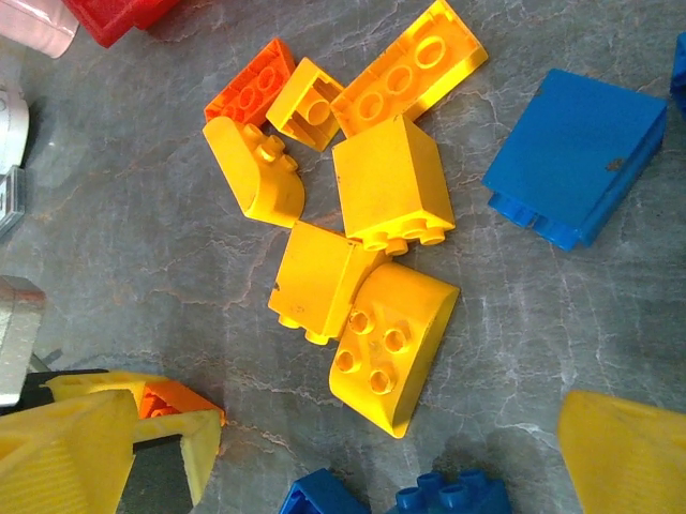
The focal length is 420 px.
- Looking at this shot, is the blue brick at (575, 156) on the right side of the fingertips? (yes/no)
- yes
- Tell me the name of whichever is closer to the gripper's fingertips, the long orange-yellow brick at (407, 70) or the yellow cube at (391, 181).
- the yellow cube
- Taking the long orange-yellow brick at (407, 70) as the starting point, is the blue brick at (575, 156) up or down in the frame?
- down
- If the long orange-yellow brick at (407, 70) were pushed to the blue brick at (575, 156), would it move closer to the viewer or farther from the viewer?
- closer
